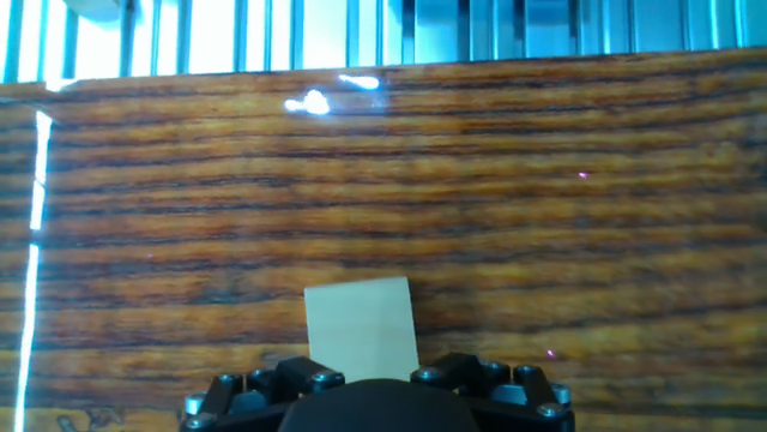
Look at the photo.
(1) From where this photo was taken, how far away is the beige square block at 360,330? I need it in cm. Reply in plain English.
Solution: Maybe 30.7 centimetres.
